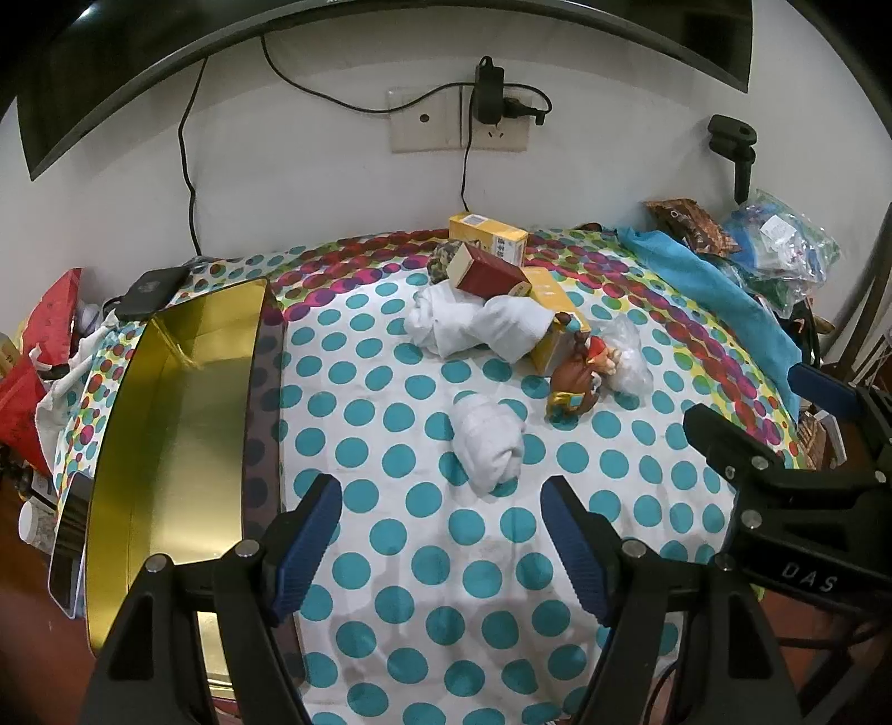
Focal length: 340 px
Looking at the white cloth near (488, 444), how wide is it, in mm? Roughly 47 mm
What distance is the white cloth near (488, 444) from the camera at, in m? Roughly 0.194 m
